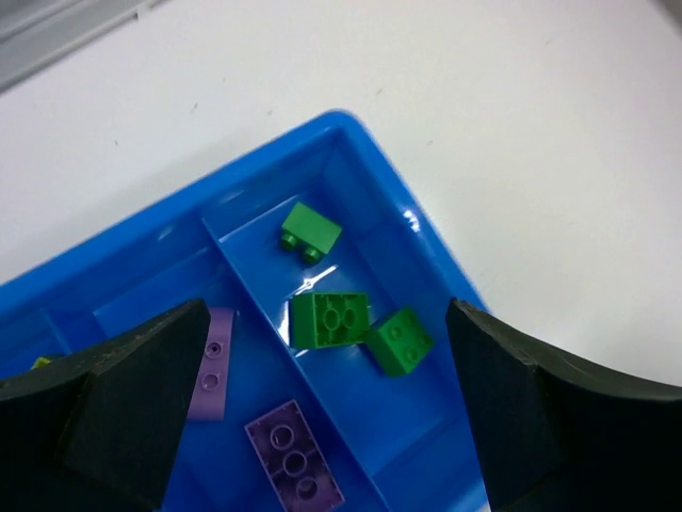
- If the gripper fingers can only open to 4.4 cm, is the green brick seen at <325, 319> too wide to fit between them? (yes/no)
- no
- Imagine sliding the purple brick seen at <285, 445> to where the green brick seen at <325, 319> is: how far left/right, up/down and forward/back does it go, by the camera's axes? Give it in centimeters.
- right: 2.2 cm, then up: 6.8 cm, then forward: 1.9 cm
